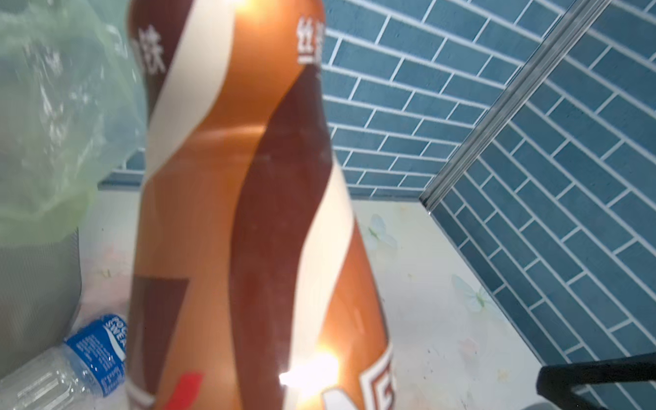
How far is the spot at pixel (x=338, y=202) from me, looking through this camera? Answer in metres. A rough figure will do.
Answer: Looks like 0.06 metres.
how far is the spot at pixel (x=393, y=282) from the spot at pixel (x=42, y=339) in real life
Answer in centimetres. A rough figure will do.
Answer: 52 centimetres or so.
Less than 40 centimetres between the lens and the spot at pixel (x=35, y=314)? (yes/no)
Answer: Yes.
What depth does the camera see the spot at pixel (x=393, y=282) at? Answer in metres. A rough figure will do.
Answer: Somewhere near 0.61 metres.
